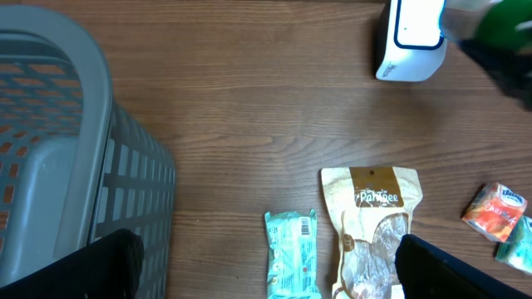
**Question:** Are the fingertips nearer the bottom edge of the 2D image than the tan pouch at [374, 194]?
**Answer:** Yes.

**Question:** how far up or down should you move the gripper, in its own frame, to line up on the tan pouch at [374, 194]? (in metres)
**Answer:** Move the gripper 0.157 metres down.

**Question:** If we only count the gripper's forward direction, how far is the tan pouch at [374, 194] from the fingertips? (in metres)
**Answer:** Close to 0.252 metres.

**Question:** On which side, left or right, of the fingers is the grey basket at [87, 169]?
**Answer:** Left, that's it.

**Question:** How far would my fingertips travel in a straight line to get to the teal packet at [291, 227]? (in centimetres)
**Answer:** That's about 31.2 centimetres.

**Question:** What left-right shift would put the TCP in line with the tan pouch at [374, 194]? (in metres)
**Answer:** 0.155 metres to the right, more or less.

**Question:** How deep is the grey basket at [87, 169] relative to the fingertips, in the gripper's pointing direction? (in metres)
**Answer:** Approximately 0.042 metres.

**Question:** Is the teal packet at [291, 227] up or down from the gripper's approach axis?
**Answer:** Move the gripper down.

